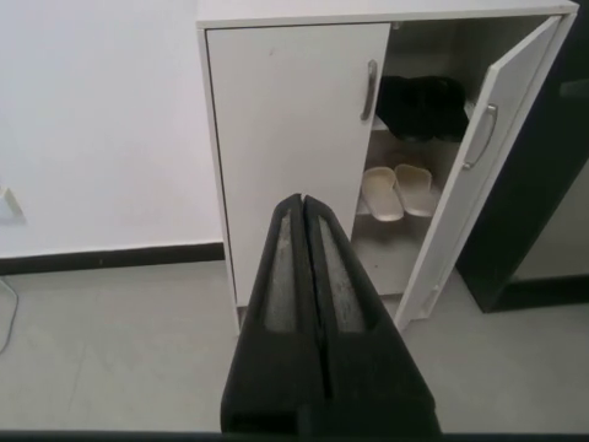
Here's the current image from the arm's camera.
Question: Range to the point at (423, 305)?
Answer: Around 109.2 cm.

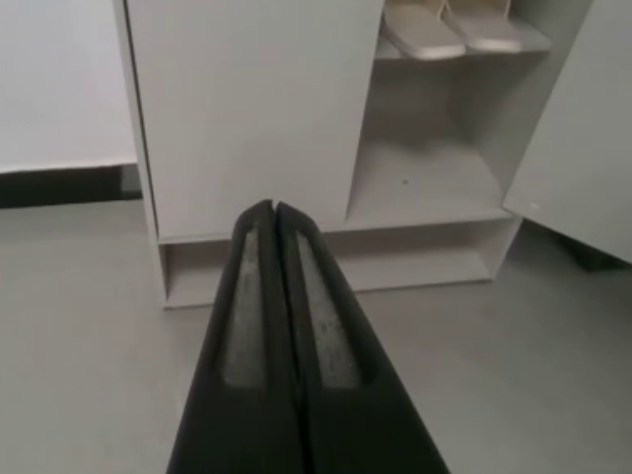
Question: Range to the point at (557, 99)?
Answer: Around 70.8 cm.

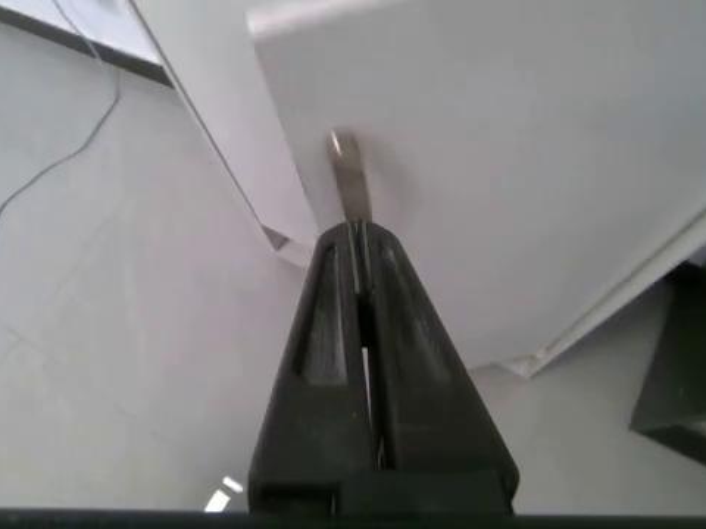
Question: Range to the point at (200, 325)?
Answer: Around 101.0 cm.

